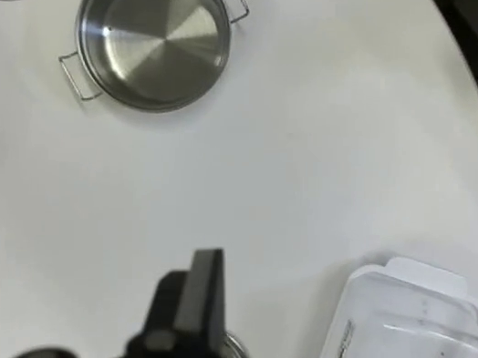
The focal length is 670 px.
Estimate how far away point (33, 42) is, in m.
0.472
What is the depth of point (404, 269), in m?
0.475
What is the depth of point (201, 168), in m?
0.478
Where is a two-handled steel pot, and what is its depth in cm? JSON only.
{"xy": [156, 35], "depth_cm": 45.5}
